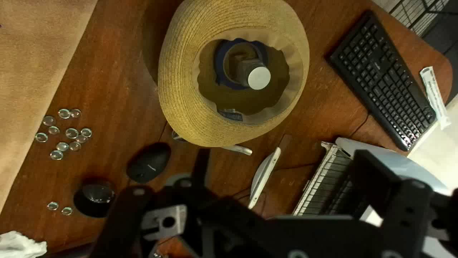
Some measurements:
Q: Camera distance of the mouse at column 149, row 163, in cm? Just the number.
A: 55.3
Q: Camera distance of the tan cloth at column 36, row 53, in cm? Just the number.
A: 43.5
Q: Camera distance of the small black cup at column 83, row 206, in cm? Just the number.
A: 56.0
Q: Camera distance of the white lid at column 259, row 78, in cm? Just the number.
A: 45.7
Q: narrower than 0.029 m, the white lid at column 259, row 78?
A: no
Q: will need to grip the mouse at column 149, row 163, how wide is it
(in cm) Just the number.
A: 6.8
